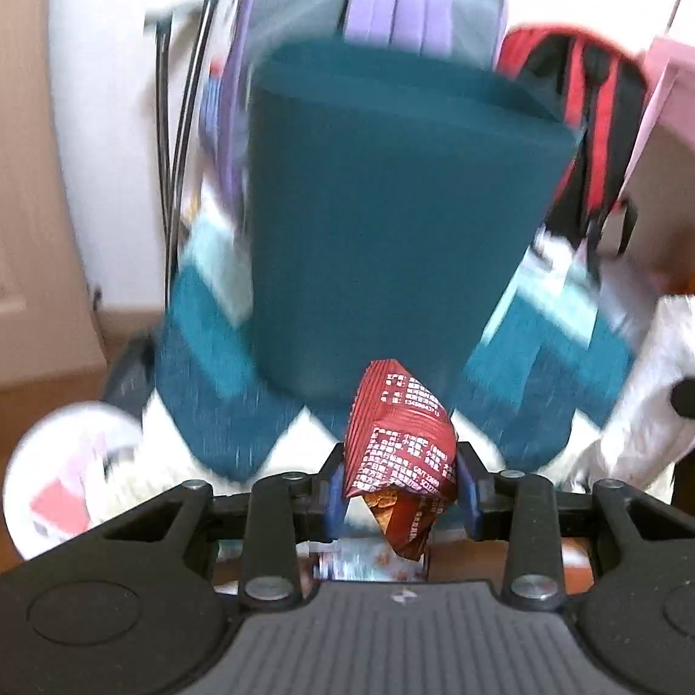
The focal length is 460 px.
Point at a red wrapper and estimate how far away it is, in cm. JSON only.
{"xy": [399, 446], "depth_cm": 12.7}
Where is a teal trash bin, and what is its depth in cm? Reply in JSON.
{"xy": [402, 178], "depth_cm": 24.7}
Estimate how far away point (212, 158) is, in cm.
54.2
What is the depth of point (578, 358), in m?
0.55
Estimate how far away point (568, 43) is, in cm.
53.0
